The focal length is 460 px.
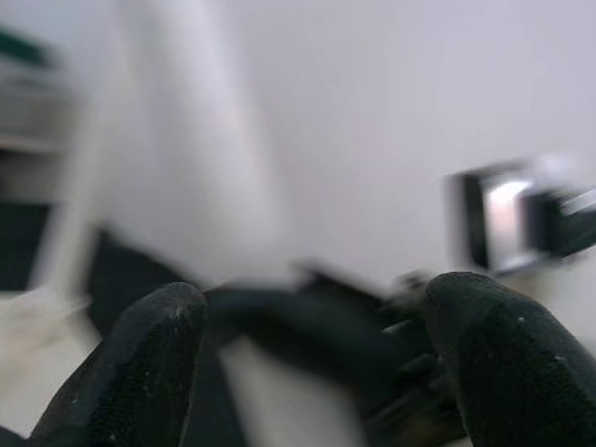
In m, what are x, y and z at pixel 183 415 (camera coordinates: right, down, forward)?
(-0.021, 0.036, 0.083)

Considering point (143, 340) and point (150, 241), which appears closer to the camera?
point (143, 340)

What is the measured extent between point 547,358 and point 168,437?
0.197ft

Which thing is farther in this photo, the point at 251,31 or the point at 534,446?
the point at 251,31

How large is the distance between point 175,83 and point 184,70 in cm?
2.8

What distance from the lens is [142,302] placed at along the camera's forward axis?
0.09 m

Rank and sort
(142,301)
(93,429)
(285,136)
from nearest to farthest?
1. (93,429)
2. (142,301)
3. (285,136)

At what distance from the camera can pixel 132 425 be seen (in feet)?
0.20

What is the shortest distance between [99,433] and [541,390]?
62 mm

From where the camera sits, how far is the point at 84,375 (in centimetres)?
6.6

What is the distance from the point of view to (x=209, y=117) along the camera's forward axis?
80.9 cm

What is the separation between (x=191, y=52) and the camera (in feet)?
2.71

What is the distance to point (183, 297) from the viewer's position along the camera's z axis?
9.0cm

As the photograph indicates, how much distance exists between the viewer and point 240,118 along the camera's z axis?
79.4cm

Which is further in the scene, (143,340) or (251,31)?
(251,31)

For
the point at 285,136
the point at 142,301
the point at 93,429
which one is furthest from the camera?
the point at 285,136

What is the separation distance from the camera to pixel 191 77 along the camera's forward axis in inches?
32.42

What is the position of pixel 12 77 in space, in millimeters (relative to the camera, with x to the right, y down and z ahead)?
(-508, -260, 799)

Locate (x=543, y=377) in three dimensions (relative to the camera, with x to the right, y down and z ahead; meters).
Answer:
(0.036, 0.022, 0.066)

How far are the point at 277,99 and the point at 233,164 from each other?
0.13m

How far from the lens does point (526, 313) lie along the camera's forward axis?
0.245 feet
